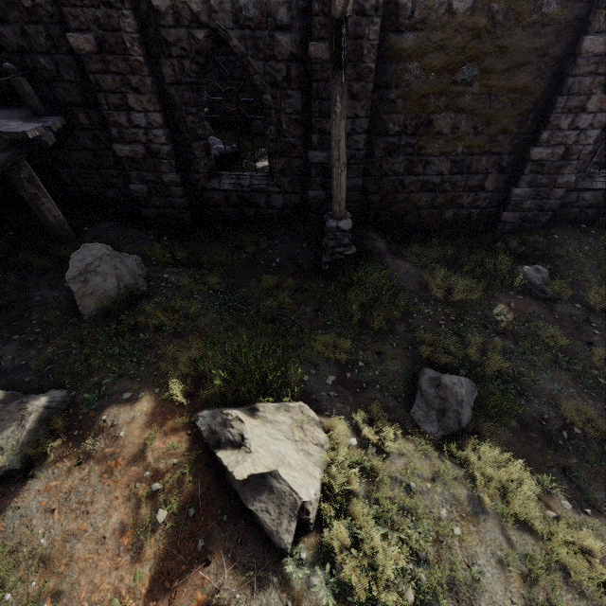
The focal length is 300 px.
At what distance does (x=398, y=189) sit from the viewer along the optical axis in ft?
27.0

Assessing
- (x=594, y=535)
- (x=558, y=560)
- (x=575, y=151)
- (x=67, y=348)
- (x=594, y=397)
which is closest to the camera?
(x=558, y=560)

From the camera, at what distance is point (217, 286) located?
6.46 metres

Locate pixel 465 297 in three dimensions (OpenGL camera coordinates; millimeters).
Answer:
(3454, 111, -6445)

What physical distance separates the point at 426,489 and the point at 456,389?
1.66 metres

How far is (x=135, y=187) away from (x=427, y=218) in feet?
26.4

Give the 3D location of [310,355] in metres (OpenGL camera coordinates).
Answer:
(0.13, -0.96, -5.51)

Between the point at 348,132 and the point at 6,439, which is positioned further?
the point at 348,132

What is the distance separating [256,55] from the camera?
248 inches

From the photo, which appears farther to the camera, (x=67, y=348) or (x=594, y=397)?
(x=594, y=397)

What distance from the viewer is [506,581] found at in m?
3.18

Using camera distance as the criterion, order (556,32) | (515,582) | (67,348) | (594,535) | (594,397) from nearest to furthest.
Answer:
(515,582)
(594,535)
(67,348)
(594,397)
(556,32)

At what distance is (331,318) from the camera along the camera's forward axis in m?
6.51

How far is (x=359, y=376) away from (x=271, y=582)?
10.2 feet

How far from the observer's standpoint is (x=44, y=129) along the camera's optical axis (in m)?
5.87

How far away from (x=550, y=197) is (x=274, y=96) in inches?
295

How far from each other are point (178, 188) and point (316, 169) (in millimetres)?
3658

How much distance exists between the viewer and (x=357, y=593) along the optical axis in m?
2.92

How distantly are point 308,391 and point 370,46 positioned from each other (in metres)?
6.68

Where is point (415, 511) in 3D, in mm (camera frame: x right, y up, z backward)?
(1331, -2476, -3594)

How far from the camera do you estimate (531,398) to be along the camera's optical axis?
5172mm

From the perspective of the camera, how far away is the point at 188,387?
4.37 m
